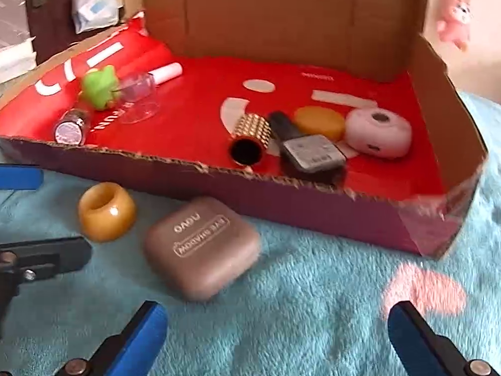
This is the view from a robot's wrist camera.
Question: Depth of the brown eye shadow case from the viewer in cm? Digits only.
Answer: 13.3

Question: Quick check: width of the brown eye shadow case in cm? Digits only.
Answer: 4.7

